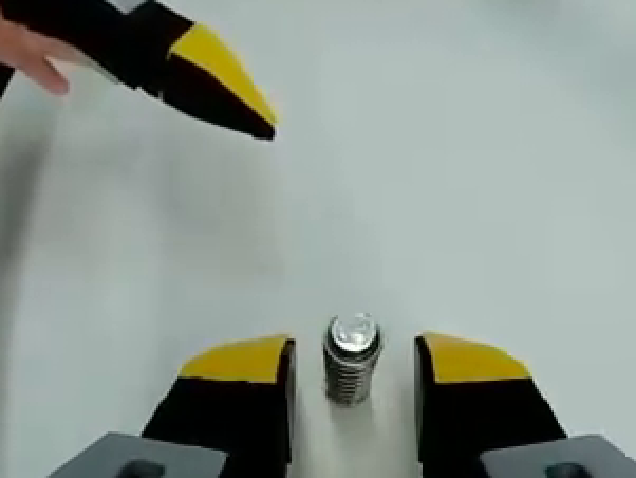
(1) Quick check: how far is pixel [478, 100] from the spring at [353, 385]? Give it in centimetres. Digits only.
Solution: 19.4
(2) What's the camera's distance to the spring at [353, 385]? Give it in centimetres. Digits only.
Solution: 13.4
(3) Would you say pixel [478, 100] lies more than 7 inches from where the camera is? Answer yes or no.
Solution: yes
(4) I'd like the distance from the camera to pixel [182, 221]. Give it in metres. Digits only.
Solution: 0.203
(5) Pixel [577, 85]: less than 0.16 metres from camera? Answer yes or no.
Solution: no
